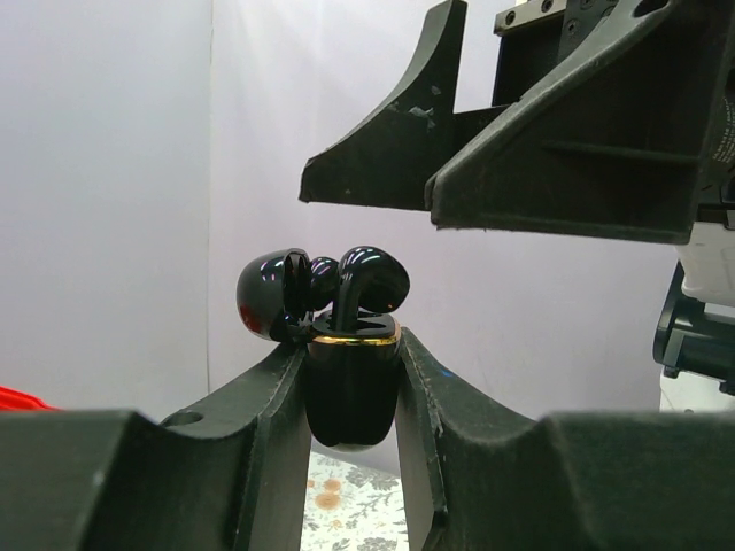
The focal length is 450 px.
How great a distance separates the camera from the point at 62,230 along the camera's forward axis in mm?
688

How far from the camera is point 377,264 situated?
116mm

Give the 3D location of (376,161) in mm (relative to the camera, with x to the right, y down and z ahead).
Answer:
(8, -53, 201)

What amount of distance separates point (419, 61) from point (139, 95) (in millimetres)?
726

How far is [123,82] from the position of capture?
2.433 ft

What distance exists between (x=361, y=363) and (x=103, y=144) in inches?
30.91

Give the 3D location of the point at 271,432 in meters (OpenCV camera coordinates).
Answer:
(-0.013, 0.023, 0.069)

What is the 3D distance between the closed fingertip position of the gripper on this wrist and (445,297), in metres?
0.625

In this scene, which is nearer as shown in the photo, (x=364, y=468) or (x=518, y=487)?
(x=518, y=487)

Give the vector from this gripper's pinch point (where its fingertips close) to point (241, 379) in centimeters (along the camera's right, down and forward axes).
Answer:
(-2.4, 0.3, -5.3)

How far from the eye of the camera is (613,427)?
34 mm

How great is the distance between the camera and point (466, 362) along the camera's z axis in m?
0.756

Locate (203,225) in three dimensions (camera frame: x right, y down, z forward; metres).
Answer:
(-0.324, -0.114, 0.941)

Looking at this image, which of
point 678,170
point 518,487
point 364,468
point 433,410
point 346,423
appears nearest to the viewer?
point 518,487

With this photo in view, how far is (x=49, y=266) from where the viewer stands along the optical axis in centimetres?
67.7

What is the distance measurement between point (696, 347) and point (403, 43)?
59.4 centimetres

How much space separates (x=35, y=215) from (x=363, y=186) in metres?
0.656

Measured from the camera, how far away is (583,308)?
671mm

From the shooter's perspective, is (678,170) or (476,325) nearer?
(678,170)

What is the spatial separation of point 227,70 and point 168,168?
225 mm

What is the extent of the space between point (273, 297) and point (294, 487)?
3.9 cm

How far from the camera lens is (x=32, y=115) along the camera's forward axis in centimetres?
63.1

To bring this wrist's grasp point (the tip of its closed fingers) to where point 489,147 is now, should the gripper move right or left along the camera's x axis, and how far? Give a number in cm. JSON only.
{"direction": "right", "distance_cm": 3.4}

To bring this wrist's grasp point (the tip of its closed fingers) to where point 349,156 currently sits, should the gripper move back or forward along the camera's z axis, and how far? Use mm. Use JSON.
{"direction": "forward", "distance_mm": 45}

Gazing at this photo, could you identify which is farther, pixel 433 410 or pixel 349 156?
pixel 349 156

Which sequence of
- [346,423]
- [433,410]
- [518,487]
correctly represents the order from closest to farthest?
1. [518,487]
2. [433,410]
3. [346,423]

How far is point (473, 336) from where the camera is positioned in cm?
74.6
